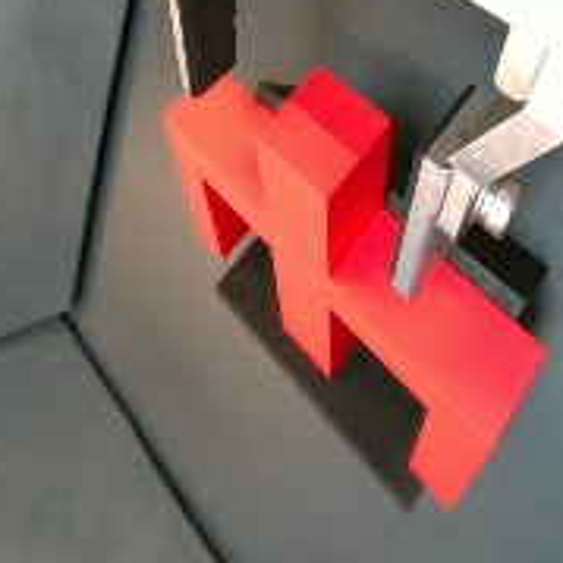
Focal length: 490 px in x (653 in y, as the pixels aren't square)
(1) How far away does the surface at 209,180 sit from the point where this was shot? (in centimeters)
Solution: roughly 20.4 centimeters
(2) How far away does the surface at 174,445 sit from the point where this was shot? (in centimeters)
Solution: roughly 34.8 centimeters
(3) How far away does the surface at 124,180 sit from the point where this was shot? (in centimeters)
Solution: roughly 34.3 centimeters
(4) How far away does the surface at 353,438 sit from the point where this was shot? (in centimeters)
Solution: roughly 21.3 centimeters
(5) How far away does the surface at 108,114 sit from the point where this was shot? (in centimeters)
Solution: roughly 34.4 centimeters
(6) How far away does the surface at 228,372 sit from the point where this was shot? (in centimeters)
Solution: roughly 30.7 centimeters
